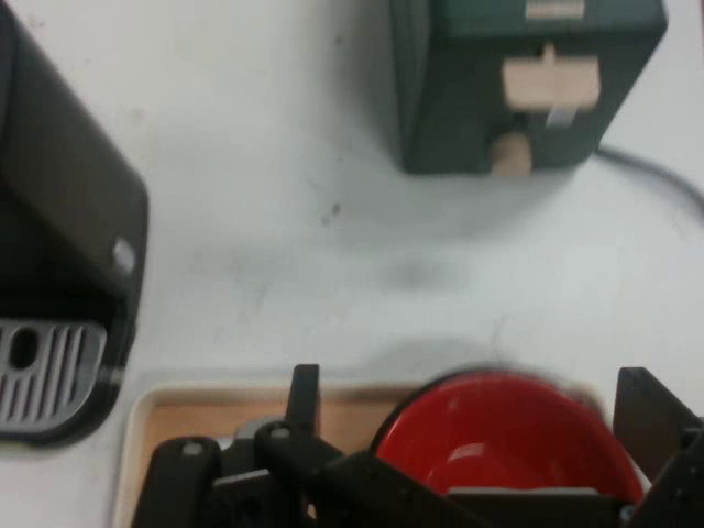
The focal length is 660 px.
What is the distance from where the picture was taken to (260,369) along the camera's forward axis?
425 mm

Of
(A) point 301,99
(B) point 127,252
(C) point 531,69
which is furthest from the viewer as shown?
(A) point 301,99

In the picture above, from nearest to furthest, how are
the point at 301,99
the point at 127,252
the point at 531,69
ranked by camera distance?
the point at 531,69 → the point at 127,252 → the point at 301,99

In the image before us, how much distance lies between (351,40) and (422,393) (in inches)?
11.81

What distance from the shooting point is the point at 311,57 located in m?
0.52

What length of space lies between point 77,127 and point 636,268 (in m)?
0.36

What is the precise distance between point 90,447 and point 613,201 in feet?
1.25

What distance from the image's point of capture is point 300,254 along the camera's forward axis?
46.1 centimetres

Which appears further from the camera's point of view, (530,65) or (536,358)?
(536,358)

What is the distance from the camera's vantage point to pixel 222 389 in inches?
15.99

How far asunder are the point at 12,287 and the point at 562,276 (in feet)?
1.15

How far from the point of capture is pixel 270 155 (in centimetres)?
49.1

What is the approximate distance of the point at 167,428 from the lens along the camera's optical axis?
0.40m

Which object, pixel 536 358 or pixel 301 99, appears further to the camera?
pixel 301 99

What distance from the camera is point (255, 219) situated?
472 millimetres

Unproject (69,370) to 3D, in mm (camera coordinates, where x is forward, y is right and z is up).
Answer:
(396, -167, -63)

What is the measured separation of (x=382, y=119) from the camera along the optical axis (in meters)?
0.50

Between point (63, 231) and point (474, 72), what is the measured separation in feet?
0.77

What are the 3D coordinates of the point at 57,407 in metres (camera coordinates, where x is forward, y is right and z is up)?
(0.390, -0.171, -0.084)

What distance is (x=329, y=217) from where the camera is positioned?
47.2cm

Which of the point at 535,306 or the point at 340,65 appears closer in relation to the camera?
the point at 535,306

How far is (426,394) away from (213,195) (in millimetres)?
219

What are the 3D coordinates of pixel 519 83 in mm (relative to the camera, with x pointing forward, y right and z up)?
(350, 87, 94)
